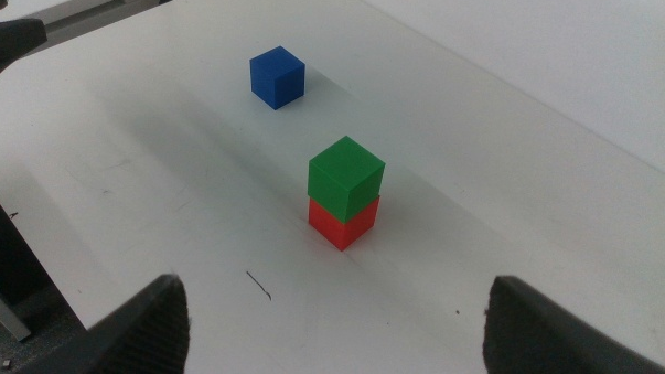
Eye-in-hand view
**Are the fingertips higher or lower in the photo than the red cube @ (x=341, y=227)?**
Lower

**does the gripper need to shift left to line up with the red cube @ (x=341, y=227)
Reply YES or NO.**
NO

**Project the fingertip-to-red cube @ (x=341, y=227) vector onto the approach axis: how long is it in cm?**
Around 34.0 cm

